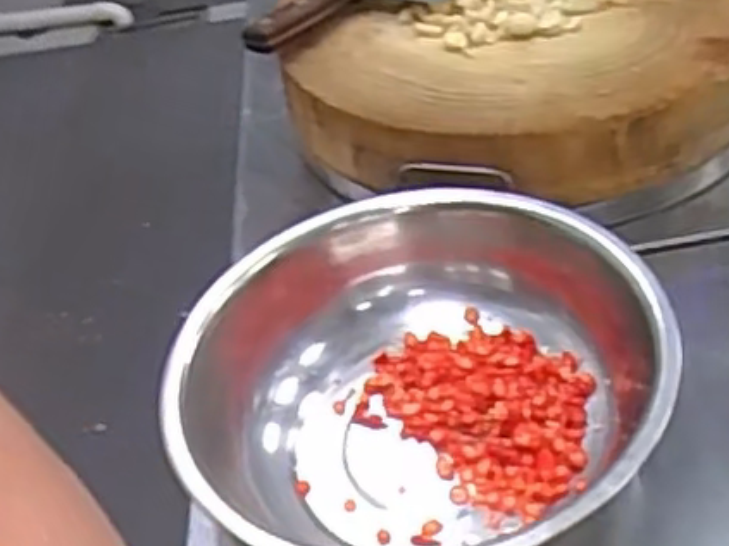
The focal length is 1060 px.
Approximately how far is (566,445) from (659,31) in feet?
1.237

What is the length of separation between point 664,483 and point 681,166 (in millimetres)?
277

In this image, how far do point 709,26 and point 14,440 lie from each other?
0.673 metres

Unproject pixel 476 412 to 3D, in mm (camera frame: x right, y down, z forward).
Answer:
(69, 84, 649)

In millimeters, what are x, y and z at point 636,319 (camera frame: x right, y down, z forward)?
(188, 32, 720)

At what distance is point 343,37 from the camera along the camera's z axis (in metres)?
0.883

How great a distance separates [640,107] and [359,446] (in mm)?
311

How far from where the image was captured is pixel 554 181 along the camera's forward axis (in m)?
0.757

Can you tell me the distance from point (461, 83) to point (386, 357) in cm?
22.4

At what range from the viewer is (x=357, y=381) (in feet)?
2.314

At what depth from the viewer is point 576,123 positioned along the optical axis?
0.739m

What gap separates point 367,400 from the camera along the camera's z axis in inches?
26.99

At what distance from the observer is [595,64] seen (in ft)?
2.613

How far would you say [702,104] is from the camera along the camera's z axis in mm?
763

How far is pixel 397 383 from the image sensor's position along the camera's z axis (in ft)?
2.243

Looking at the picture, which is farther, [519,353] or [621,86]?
[621,86]

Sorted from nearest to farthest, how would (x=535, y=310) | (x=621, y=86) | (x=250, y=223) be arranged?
(x=535, y=310) → (x=621, y=86) → (x=250, y=223)

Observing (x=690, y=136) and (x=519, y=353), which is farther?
(x=690, y=136)

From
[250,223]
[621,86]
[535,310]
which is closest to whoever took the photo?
[535,310]

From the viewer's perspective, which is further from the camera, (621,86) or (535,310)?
(621,86)

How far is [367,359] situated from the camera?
0.714m

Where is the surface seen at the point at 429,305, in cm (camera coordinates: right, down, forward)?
(4.5, 2.1, 71.3)

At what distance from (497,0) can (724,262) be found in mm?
292
